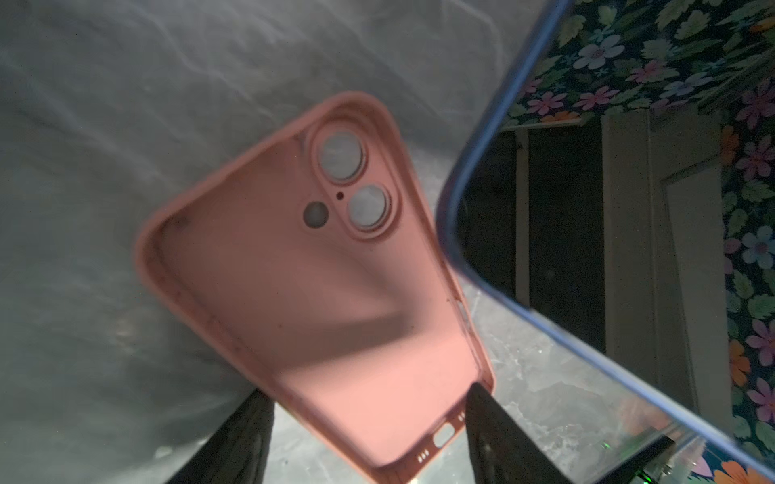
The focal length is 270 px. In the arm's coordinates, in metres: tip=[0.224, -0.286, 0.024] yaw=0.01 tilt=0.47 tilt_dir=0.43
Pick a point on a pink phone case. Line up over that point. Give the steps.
Pink phone case: at (335, 293)
Spot straight below the gripper: (353, 371)
Error right in the picture ≈ -0.007 m
Error up in the picture ≈ 0.033 m
Picture right, in the arm's axes = (cos(yaw), sin(yaw)) = (cos(0.01), sin(0.01)) = (1.000, 0.010)
Picture up, in the arm's axes = (-sin(yaw), cos(yaw)) = (-0.010, 1.000)
Move = error right * picture right + error up * picture up = -0.007 * (1.000, 0.010) + 0.033 * (-0.010, 1.000) = (-0.007, 0.033) m
New position = tip + move = (0.224, -0.286) + (-0.007, 0.033) = (0.217, -0.253) m
Distance to move = sqrt((-0.007)^2 + 0.033^2) = 0.034 m
Lined up before the move (within 0.02 m)? 0.034 >= 0.02, so no
